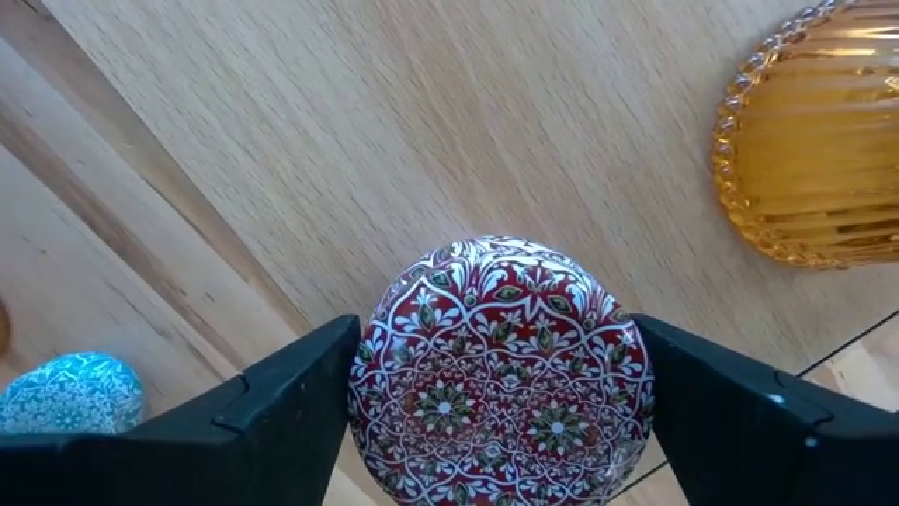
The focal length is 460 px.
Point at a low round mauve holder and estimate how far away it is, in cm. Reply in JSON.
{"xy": [500, 378], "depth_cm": 8.3}
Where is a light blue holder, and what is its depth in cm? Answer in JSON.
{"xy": [79, 394], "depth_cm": 24.5}
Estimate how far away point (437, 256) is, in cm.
8.9
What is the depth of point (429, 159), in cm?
11.5
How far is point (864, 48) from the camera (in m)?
0.099
